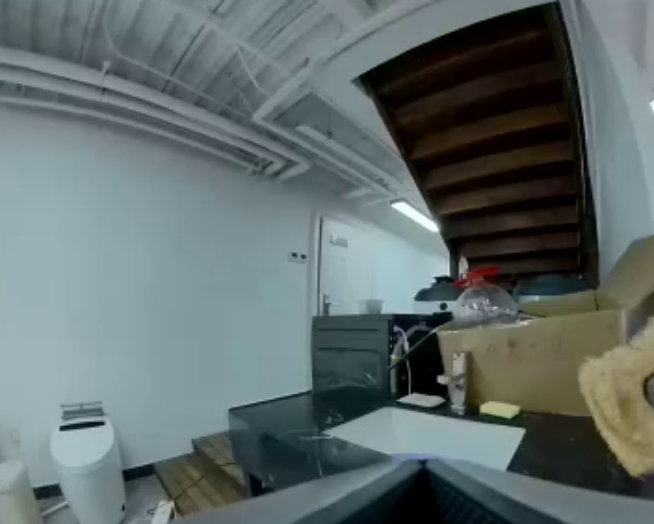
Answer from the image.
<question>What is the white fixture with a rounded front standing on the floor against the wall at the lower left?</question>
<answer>A toilet</answer>
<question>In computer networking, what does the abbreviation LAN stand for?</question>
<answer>Local area network</answer>
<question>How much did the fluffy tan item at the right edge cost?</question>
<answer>Can't tell from the photo</answer>
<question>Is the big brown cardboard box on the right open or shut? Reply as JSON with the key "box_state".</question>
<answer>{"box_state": "open"}</answer>
<question>Which is farther out, the point at (433,196) or the point at (398,205)?</question>
<answer>the point at (398,205)</answer>
<question>Where along the depth axis is the point at (220,383), counting from the camera (meters)? Roughly is fine.</question>
<answer>around 2.3 m</answer>
<question>How far does the camera sit from the sponge at (627,404) (meters)? Roughly is fine.</question>
<answer>around 0.1 m</answer>
